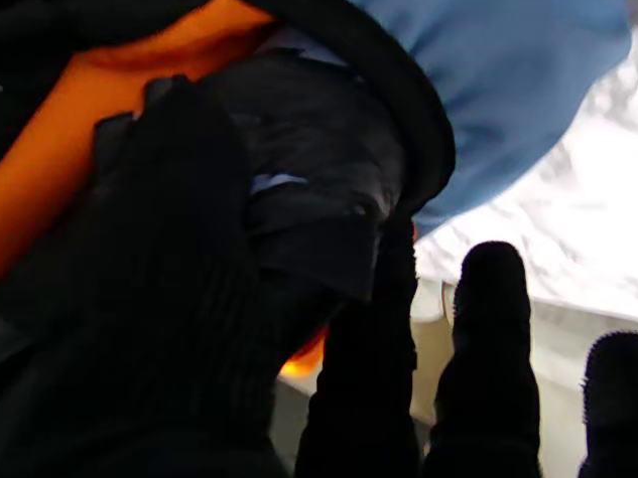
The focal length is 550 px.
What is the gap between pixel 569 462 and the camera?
554mm

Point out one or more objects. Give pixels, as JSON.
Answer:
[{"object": "black folded umbrella", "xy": [319, 157]}, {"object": "blue side pocket", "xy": [499, 6]}]

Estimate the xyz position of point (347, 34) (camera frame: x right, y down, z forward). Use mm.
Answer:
(5, -39, 103)

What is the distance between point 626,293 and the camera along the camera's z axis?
349 mm

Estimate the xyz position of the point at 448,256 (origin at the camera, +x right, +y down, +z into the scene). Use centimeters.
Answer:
(10.4, 1.4, 44.0)

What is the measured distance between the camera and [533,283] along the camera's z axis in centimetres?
40.3

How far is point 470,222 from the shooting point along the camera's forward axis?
0.37 m

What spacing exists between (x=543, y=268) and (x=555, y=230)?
0.193 ft

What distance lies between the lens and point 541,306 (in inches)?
24.75

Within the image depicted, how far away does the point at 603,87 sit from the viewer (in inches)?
8.20

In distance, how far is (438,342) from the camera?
0.70 metres

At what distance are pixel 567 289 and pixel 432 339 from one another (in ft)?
1.10

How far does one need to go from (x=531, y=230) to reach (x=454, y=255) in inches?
3.89

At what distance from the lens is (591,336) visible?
582 millimetres
